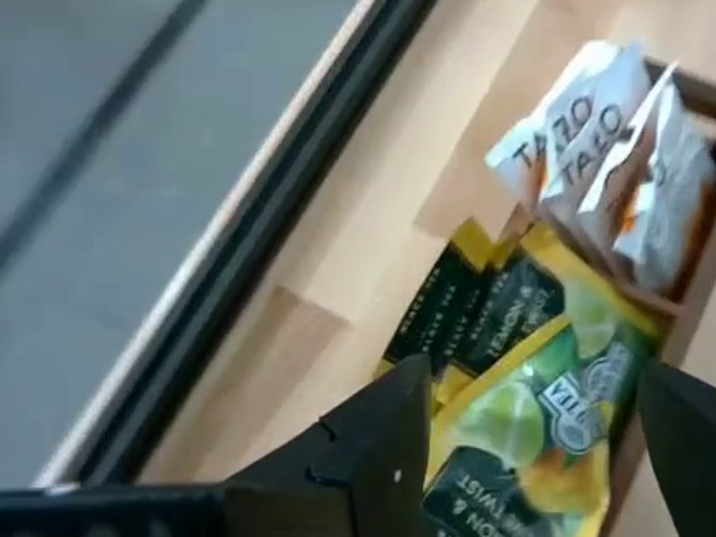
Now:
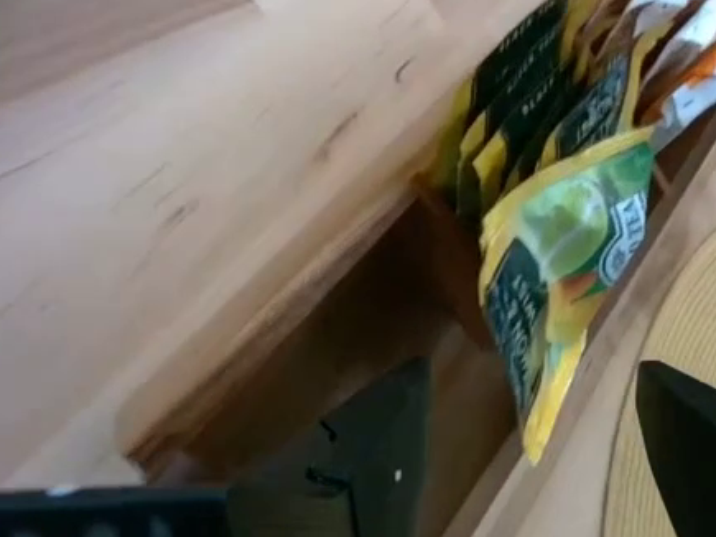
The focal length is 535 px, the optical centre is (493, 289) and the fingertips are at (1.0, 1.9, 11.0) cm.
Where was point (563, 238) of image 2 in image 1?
[511, 430]
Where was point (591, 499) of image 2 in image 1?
out of view
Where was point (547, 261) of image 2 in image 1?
[508, 450]
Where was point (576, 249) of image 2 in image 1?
[529, 435]
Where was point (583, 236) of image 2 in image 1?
[525, 425]
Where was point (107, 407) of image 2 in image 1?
out of view
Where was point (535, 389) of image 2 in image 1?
out of view
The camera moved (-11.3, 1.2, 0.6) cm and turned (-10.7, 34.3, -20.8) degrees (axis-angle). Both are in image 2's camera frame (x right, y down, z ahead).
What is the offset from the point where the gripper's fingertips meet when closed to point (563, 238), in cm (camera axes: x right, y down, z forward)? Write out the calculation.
Match in image 1: (511, 430)
Lens distortion: small
With the camera's turn undone = (511, 430) rotated by (10.7, -34.3, 20.8) degrees = (121, 275)
Disparity in x = 121 - 563 = -442 px
Pixels from centre = 121 - 493 = -372 px
Depth = (focal length * move right - pixels from centre * move ahead) / disparity = (535 * (-11.3) - (-372) * 0.6) / (-442) = (-6045.5 - (-223.2)) / (-442) = -5822.3 / (-442) = 13.2 cm
Right of the camera = (x - centre x) * depth / focal length = (563 - 493) * 13.2 / 535 = 1.7 cm
Down from the camera = (y - centre y) * depth / focal length = (238 - 289) * 13.2 / 535 = -1.3 cm
From the fingertips = (right, down, depth) - fingertips = (1.7, -1.3, 13.2) - (1.0, 1.9, 11.0) = (0.7, -3.2, 2.2) cm
If I closed now, would that point be between the fingertips? no
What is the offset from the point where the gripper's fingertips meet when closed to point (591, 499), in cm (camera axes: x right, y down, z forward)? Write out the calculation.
Match in image 1: out of view, so can't triangulate
Depth by eye ~ 22.0 cm
Right of the camera = (x - centre x) * depth / focal length = (591 - 493) * 22.0 / 535 = 4.0 cm
Down from the camera = (y - centre y) * depth / focal length = (499 - 289) * 22.0 / 535 = 8.6 cm
From the fingertips = (right, down, depth) - fingertips = (4.0, 8.6, 22.0) - (1.0, 1.9, 11.0) = (3.0, 6.7, 11.0) cm
If I closed now, would that point be between the fingertips? no
